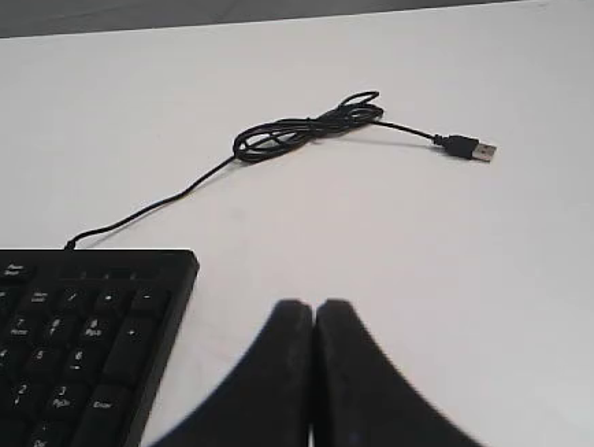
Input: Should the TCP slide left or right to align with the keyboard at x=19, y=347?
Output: Left, no doubt.
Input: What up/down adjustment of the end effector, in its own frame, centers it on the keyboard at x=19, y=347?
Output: The gripper should go 0.108 m down.
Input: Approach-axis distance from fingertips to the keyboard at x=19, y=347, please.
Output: 0.180 m in the pointing direction.
